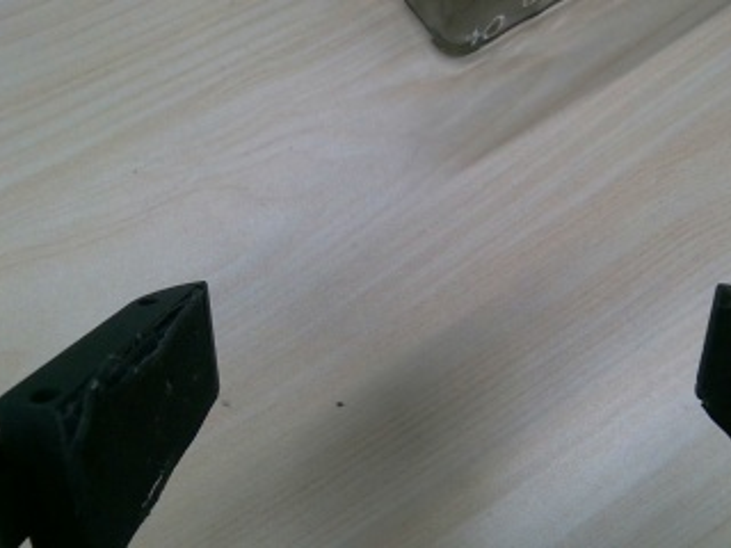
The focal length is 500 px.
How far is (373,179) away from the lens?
0.555 ft

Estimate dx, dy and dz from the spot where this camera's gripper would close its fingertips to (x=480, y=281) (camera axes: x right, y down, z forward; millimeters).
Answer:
(17, -5, 46)

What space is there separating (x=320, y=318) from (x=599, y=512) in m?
0.10

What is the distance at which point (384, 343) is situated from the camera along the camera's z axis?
15.6 cm

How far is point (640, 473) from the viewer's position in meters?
0.14

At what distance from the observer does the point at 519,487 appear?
14.2cm

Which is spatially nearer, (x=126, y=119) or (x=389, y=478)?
(x=389, y=478)

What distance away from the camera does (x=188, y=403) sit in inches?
3.38

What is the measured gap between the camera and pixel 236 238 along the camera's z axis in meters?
0.17

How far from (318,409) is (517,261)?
7.9 centimetres

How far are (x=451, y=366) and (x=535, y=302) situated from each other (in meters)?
0.03

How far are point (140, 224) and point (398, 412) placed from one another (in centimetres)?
10.4

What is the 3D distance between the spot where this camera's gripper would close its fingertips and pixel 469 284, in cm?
4.9

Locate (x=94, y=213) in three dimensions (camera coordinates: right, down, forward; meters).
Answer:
(-0.089, -0.020, 0.173)

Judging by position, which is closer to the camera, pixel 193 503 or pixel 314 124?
pixel 193 503

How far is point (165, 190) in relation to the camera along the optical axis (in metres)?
0.17

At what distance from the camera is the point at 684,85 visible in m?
0.17

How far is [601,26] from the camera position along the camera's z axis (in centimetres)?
17.7

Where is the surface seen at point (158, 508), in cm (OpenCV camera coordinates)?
(-6.0, 6.8, 15.0)

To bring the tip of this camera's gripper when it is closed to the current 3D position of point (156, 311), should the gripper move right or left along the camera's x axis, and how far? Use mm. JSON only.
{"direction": "left", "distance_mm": 53}

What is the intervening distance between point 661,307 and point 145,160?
0.18m

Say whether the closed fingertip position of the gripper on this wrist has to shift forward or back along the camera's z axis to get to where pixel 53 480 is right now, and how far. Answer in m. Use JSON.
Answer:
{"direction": "back", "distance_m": 0.051}

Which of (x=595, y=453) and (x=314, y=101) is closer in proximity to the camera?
(x=595, y=453)

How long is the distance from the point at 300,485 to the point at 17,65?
6.94 inches

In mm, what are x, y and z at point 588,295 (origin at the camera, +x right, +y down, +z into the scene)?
(72, 7, 155)
